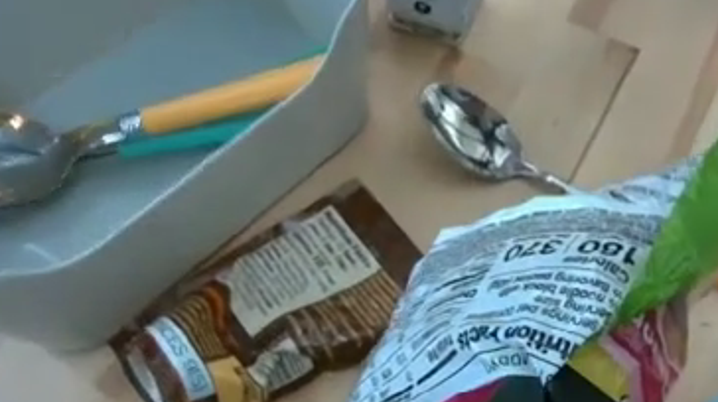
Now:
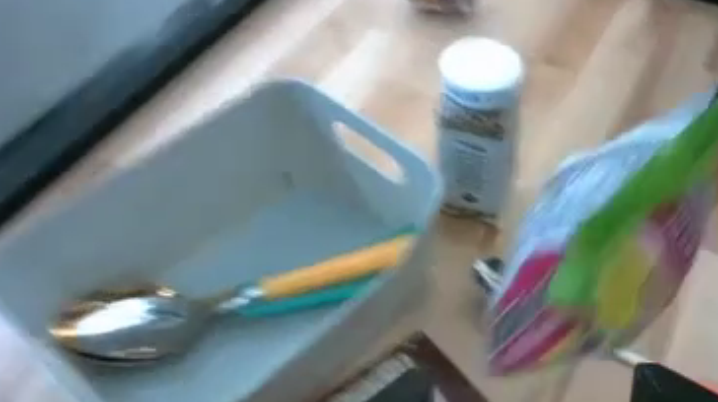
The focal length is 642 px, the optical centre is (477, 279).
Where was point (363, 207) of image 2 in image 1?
[284, 16]
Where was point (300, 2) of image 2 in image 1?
out of view
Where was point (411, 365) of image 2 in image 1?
[339, 221]
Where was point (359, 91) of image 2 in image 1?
out of view
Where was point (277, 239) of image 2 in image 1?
[175, 59]
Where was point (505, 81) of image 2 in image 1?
out of view
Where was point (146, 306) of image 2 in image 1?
out of view
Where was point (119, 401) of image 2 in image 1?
out of view
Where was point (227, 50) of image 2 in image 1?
out of view
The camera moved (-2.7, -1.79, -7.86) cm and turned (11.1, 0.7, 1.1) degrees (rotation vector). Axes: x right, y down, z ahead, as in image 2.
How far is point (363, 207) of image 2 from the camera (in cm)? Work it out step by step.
Same point in image 1: (284, 16)
Lens distortion: small
Corrected for the turn = (284, 16) rotated by (-11.1, -0.7, -1.1) degrees = (283, 155)
Shift in x = 283 − 363 = -80 px
Pixels from centre = 283 − 477 = -194 px
Depth = (focal length × move right − pixels from centre × move ahead) ÷ shift = (642 × (-2.7) − (-194) × (-7.86)) ÷ (-80) = (-1733.4 − 1524.84) ÷ (-80) = -3258.24 ÷ (-80) = 40.7 cm
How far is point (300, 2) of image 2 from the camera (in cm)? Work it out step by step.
Same point in image 1: out of view, so can't triangulate
Depth by eye ≈ 55.1 cm
